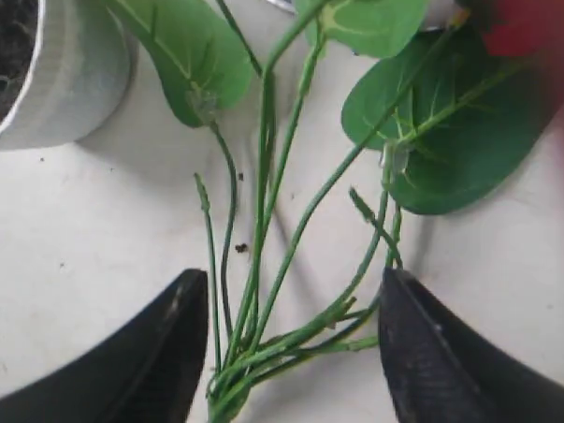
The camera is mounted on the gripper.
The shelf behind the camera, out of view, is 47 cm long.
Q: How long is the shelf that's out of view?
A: The shelf is 47 cm long.
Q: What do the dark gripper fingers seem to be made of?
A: They look like black plastic or rubber.
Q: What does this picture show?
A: A bunch of green stems with leaves lies on a whitish surface, with a white container at the upper left and two dark gripper fingers at the bottom.
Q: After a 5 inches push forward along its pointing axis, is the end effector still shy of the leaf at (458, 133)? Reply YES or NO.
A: NO
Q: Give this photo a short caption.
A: Green stems on a pale surface
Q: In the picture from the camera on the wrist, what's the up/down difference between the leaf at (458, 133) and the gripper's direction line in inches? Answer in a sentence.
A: The leaf at (458, 133) is 0.8 inches up.
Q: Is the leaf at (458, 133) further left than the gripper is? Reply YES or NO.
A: NO
